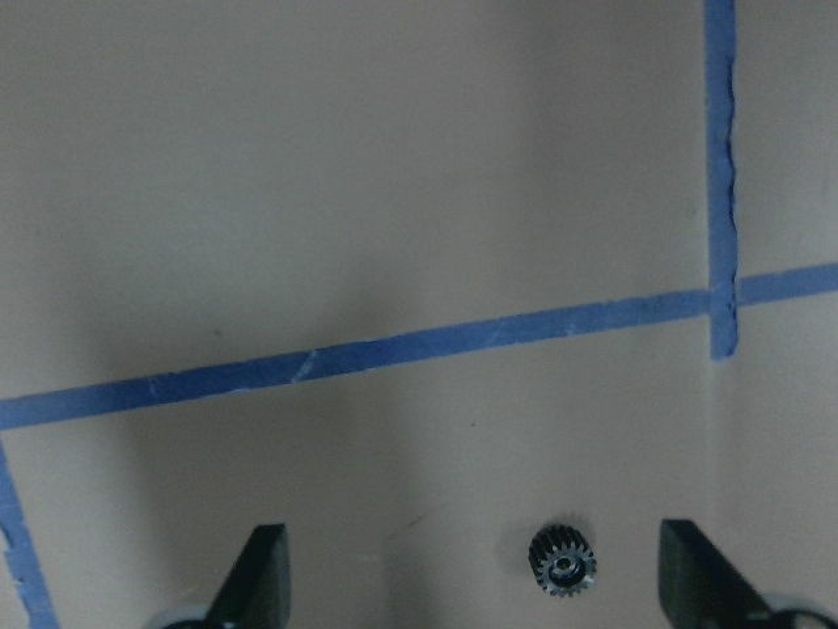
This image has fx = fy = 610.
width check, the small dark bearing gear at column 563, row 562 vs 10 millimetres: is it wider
Yes.
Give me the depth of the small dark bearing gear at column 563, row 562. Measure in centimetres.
About 21.6 centimetres.
